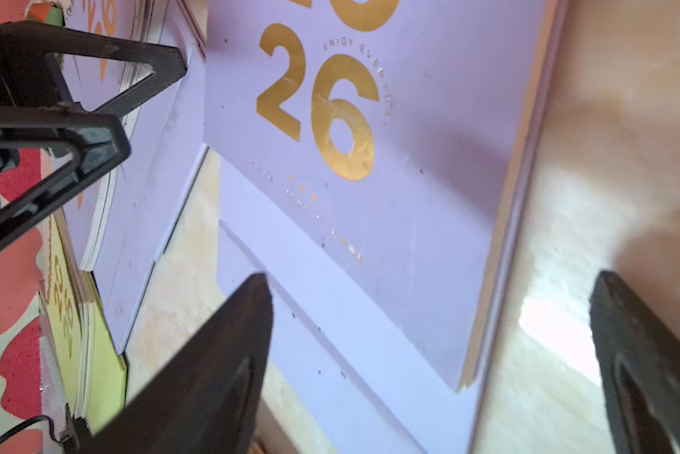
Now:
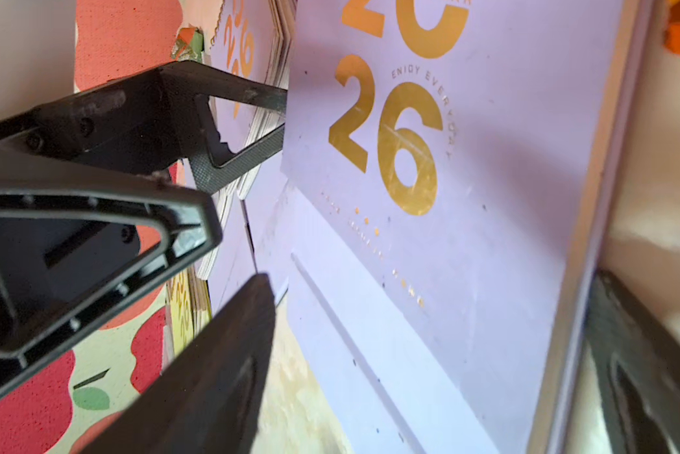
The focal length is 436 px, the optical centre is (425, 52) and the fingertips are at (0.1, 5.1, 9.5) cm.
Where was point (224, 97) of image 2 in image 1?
[81, 54]
